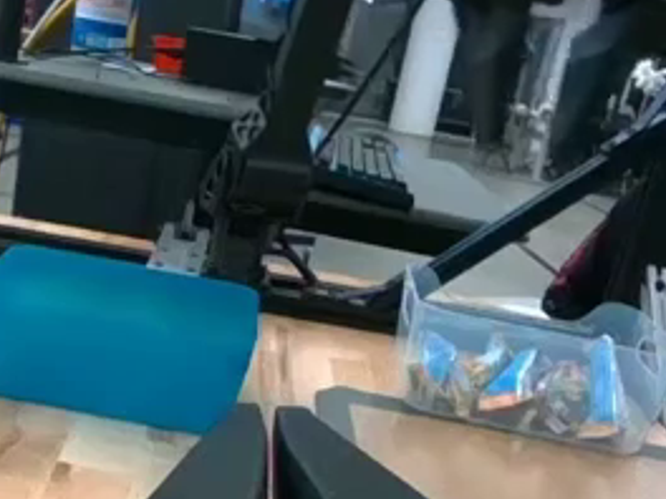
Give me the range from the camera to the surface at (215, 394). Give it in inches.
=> 20.9 in from the camera.
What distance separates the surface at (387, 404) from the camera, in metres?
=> The depth is 0.674 m.
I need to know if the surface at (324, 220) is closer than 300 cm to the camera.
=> yes
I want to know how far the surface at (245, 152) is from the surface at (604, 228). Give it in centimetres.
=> About 45.8 cm, straight-line.
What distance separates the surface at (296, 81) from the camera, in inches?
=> Approximately 27.0 in.
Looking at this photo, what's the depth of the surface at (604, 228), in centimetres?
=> 97.6 cm.
